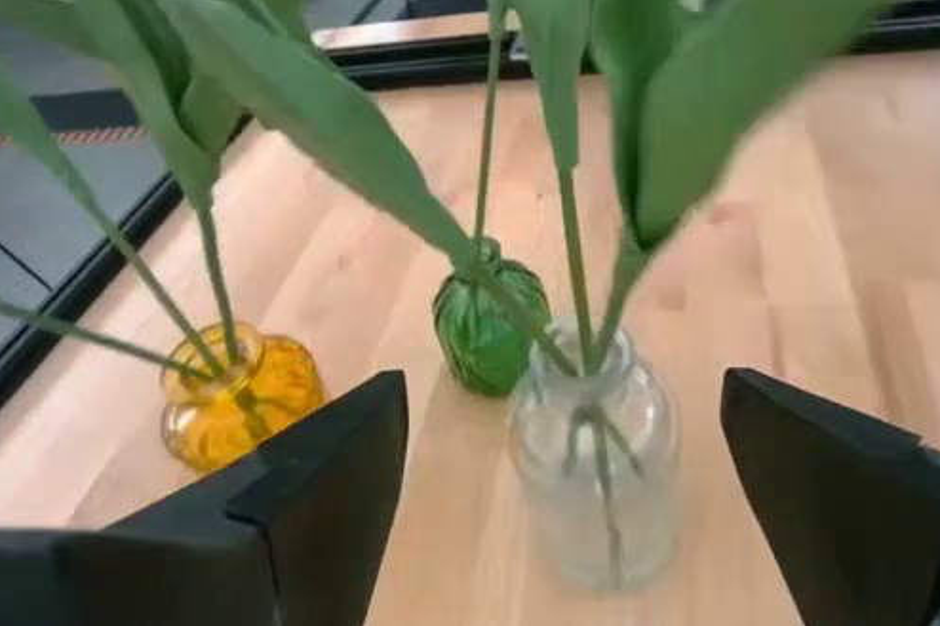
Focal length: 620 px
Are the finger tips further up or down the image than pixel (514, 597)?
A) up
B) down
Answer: A
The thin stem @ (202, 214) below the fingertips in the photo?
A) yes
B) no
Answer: B
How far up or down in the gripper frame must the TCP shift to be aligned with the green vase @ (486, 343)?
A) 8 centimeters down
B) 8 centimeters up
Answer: A
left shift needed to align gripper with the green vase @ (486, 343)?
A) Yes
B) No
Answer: A
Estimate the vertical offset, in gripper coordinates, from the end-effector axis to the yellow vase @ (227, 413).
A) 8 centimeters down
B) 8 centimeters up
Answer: A
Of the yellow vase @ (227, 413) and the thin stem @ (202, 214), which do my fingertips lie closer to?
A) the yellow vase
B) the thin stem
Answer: B
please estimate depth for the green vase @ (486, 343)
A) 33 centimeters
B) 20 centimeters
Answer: A
